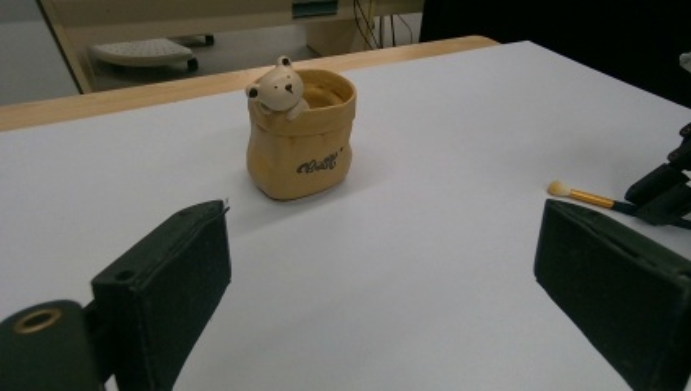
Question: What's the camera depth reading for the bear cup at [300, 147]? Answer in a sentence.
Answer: I'd say 9.7 in.

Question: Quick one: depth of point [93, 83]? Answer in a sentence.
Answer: The depth is 54.6 in.

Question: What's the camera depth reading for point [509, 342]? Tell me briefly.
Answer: 8.0 in or so.

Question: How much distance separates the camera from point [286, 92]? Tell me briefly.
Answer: 8.4 in or so.

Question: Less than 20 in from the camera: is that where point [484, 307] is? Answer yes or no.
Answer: yes

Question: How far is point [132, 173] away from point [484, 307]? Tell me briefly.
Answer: Best guess: 11.2 in.

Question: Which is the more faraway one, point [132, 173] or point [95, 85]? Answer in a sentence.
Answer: Point [95, 85] is further away.

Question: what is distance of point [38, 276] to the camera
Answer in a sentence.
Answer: The camera is 8.3 in from point [38, 276].

